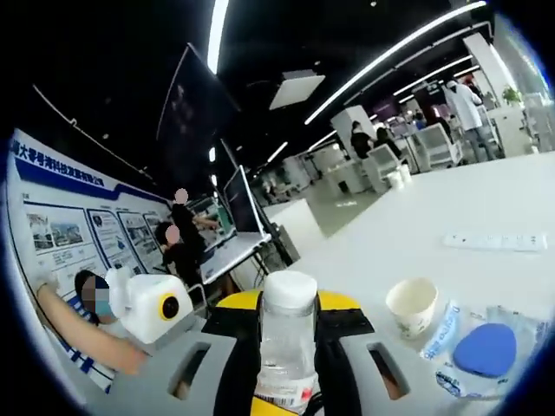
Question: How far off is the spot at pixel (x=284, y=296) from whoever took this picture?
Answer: 0.10 m

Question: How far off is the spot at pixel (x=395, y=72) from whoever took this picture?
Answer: 3.35 m

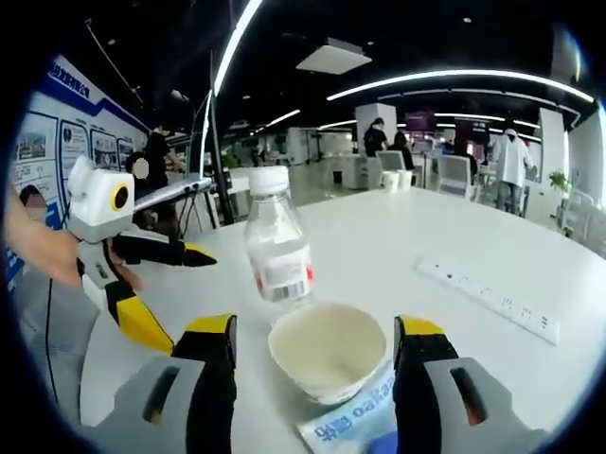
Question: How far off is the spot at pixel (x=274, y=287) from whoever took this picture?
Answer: 0.16 m

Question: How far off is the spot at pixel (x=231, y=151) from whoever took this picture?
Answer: 4.50 m

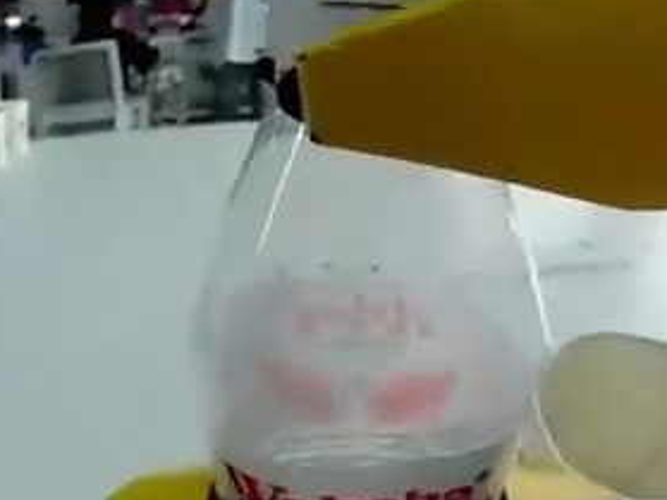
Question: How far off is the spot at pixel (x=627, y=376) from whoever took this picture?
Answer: 0.14 m

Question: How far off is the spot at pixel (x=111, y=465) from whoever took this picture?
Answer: 0.18 m

